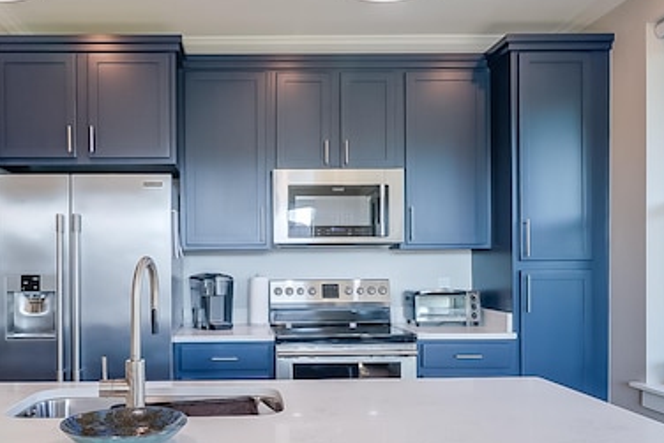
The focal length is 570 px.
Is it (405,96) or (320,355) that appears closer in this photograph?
(320,355)

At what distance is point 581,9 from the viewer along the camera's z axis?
3.41m

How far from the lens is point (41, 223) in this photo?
2681mm

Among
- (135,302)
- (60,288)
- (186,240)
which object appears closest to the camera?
(135,302)

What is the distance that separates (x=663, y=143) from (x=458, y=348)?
1.35 metres

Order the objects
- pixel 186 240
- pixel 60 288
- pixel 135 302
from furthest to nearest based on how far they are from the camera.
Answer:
pixel 186 240 > pixel 60 288 > pixel 135 302

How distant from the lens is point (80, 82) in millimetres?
2933

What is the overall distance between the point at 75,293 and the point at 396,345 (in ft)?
5.47

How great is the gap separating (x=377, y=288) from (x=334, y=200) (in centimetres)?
66

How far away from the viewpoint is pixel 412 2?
316 centimetres

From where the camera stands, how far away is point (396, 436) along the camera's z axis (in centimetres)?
118

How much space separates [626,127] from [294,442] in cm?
270

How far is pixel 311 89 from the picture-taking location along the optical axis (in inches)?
131

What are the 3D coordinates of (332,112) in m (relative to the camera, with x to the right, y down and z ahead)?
(-0.01, -0.61, 3.35)

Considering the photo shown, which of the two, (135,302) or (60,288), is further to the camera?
(60,288)

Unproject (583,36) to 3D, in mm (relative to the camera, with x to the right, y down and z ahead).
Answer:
(1268, -937, 3295)

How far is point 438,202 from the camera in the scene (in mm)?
3411

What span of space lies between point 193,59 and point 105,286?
1.37 m

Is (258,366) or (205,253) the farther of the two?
(205,253)

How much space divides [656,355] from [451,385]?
1.67 m

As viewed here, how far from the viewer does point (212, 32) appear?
337cm

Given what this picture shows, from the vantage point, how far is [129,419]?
3.59ft

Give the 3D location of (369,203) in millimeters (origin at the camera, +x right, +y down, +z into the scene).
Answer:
(198, -90, 3313)
